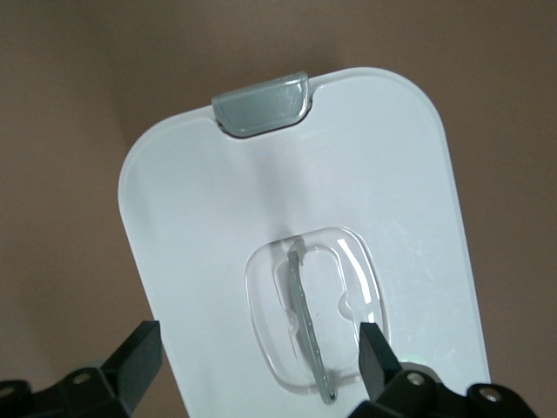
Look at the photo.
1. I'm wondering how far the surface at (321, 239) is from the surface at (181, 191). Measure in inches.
4.0 inches
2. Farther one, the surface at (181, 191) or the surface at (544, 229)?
the surface at (544, 229)
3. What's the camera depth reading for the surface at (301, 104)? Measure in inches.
8.6 inches
